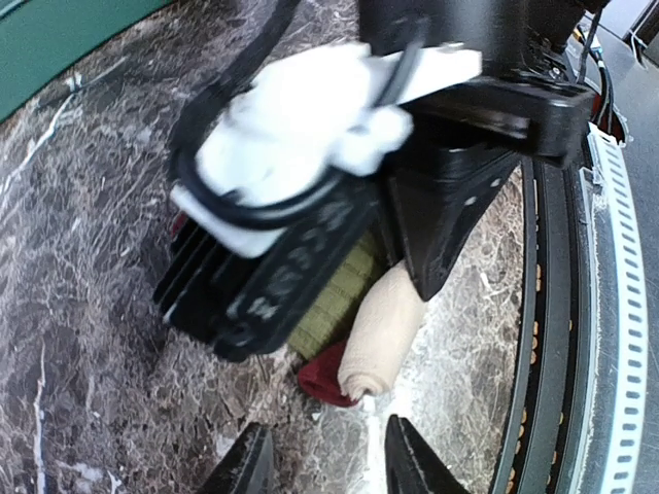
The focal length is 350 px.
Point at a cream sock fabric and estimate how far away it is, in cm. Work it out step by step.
Position in the image: (392, 309)
Endpoints: (355, 320), (410, 345)
Size in pixels = sqrt((410 - 355)^2 + (345 - 320)^2) = 60 px
Actual size ≈ 2.4 cm
Depth = focal length * actual size / size in pixels = 350 * 2.4 / 60 = 14.0 cm
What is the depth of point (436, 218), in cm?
10.3
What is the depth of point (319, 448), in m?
0.142
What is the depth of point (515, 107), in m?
0.068
